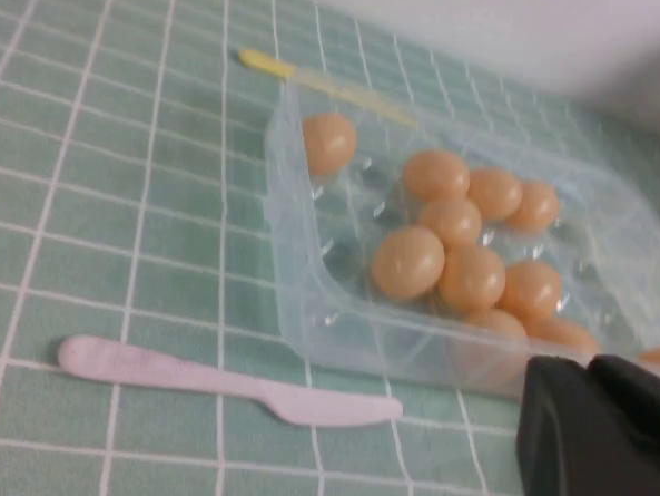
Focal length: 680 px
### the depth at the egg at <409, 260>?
approximately 0.396m

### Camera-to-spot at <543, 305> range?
approximately 0.425m

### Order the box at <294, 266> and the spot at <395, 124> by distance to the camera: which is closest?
the box at <294, 266>

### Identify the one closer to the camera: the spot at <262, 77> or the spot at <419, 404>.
the spot at <419, 404>

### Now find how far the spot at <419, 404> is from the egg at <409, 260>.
approximately 0.083m

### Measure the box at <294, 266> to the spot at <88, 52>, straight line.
approximately 0.234m

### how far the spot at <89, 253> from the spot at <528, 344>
approximately 0.237m

